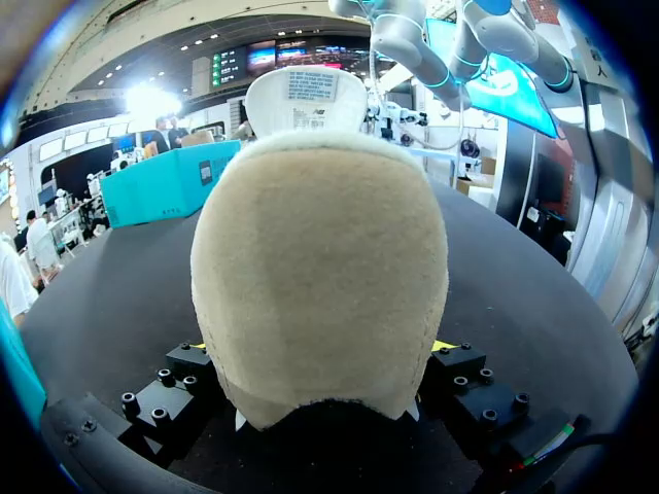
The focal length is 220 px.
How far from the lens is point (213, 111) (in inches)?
162.28

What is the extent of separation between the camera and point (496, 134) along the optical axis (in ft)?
6.705

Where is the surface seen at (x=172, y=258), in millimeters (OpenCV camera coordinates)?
(-202, 8, 233)

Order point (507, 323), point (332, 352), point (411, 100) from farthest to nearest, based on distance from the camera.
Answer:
1. point (411, 100)
2. point (507, 323)
3. point (332, 352)

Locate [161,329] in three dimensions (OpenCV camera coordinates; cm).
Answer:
(-13.9, 6.5, 13.4)

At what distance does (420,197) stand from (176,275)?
0.819 feet

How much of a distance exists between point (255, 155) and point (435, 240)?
0.043 m

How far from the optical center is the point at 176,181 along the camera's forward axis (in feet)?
1.083

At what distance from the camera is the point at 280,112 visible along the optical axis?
0.121 m

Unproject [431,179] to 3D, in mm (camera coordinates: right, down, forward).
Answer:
(338, -235, 620)

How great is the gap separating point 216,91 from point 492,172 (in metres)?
5.955

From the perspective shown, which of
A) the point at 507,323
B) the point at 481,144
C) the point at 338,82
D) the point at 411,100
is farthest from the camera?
the point at 411,100

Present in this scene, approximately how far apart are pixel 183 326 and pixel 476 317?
238mm

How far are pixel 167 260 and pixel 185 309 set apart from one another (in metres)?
0.115

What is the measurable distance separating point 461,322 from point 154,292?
11.38 inches

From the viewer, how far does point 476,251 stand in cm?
23.2

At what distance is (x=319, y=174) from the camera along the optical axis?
0.040 metres

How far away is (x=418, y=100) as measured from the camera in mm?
3812

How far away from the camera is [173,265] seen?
22.0 cm

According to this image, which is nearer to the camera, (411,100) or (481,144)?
(481,144)

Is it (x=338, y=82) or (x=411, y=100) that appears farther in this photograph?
(x=411, y=100)

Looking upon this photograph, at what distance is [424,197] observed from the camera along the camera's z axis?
44 mm

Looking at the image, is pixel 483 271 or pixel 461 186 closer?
pixel 483 271
